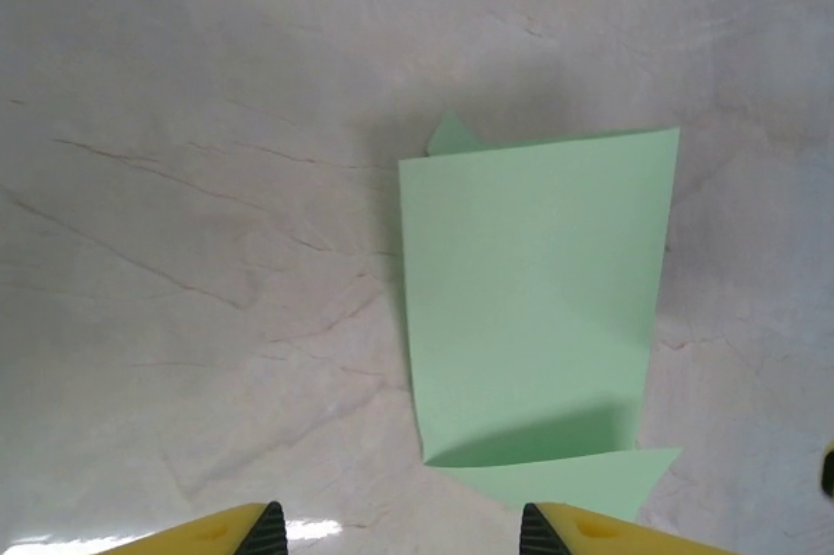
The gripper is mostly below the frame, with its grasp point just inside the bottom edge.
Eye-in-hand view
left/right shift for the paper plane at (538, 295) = Right: 1.9 inches
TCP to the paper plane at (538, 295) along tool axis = 4.1 inches
